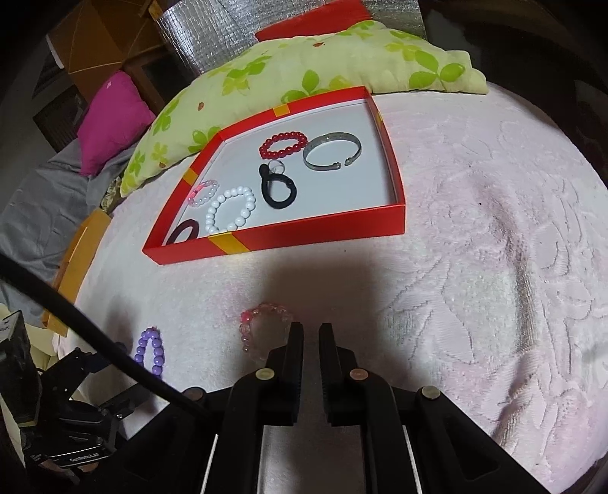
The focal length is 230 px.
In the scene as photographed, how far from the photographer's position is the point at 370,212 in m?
0.14

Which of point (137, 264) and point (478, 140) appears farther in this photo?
point (137, 264)

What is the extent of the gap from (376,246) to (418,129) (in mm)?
186

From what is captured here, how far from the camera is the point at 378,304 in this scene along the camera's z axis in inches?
5.51

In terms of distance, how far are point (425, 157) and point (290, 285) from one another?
0.18 meters

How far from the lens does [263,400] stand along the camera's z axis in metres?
0.07

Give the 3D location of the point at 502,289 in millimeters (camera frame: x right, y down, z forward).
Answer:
(128, 15, 114)

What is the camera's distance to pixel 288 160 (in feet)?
0.82

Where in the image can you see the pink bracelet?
[262,329]

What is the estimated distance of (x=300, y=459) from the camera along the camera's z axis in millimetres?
106

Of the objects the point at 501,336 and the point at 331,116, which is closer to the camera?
the point at 501,336

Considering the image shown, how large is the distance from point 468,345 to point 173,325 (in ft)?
0.77

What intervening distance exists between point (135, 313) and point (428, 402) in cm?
29.8

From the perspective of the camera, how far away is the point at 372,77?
10.89 inches

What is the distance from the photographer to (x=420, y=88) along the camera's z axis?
276 mm

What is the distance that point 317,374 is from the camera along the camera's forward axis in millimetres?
131

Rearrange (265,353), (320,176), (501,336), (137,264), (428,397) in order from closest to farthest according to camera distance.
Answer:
(428,397) → (501,336) → (265,353) → (320,176) → (137,264)

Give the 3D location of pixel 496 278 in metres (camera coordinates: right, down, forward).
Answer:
(0.126, 0.007, 0.119)
